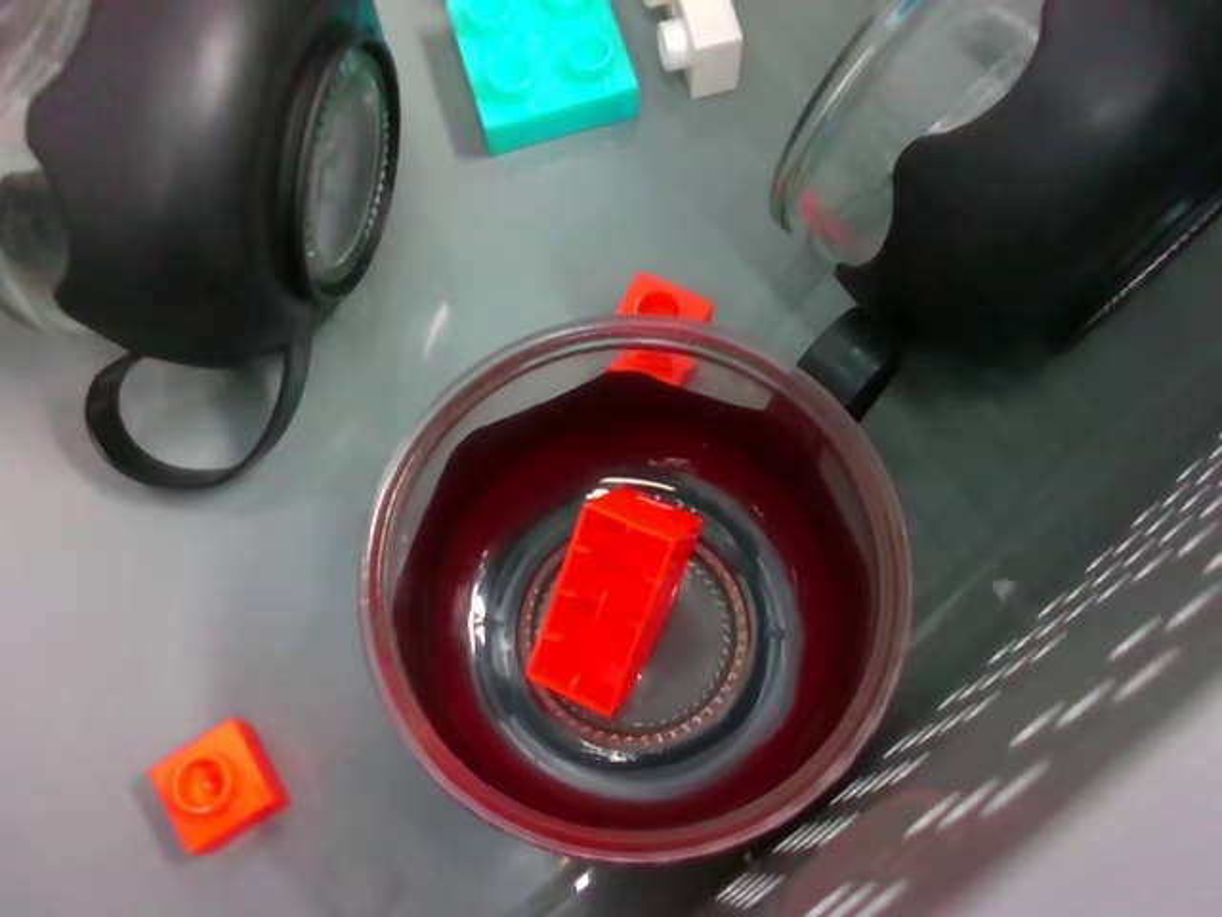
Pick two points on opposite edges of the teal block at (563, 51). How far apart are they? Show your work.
Physical size ≈ 3.1 cm
Opposite edges: (468, 78), (621, 36)
Apparent size = √((621 - 468)² + (78 - 36)²) = 159 px
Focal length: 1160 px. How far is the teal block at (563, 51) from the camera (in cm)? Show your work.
Distance = focal length · physical size / apparent size = 1160 · 3.1 / 159 = 22.6 cm
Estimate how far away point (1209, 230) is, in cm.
22.2
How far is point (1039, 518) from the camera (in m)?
0.21
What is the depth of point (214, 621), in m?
0.21
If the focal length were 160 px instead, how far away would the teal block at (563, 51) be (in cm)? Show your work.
Distance = focal length · physical size / apparent size = 160 · 3.1 / 159 = 3.1 cm
